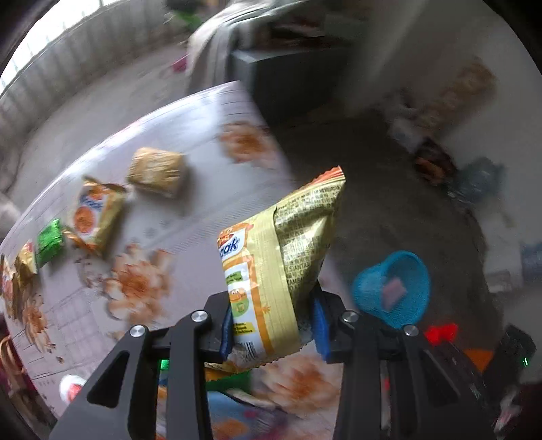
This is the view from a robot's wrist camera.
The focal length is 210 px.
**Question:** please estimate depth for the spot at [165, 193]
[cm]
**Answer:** 24.6

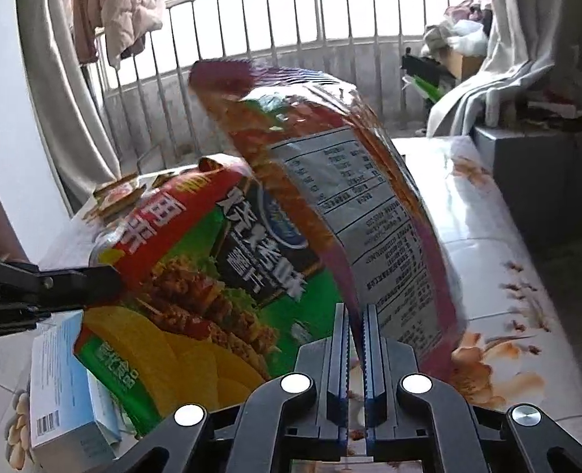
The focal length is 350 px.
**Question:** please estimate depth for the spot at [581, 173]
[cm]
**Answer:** 74.7

